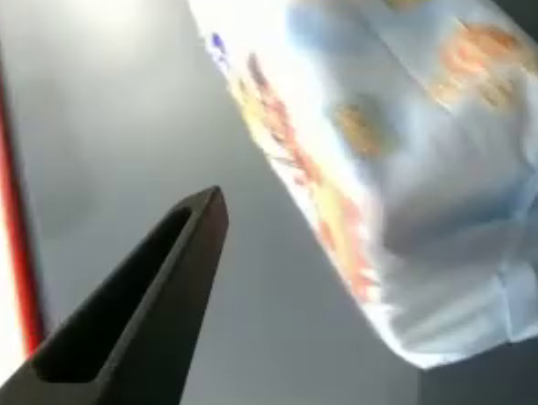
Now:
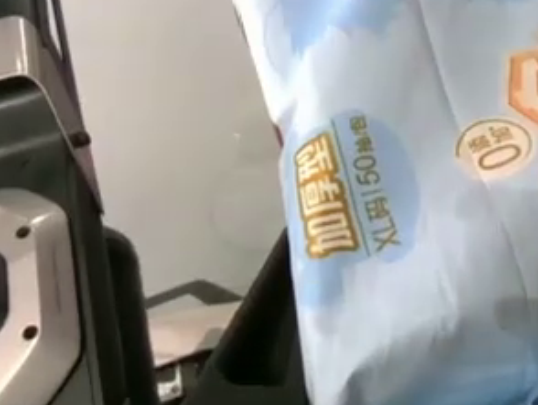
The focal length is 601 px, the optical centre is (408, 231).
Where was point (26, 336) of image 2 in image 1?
out of view
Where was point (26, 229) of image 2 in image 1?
out of view
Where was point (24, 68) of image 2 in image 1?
out of view
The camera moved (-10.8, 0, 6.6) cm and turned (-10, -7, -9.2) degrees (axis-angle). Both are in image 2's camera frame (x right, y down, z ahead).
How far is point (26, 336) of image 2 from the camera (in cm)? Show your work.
Match in image 1: out of view, so can't triangulate
Depth by eye ≈ 30.5 cm
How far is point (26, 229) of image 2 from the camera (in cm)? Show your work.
Match in image 1: out of view, so can't triangulate
Depth by eye ≈ 32.7 cm
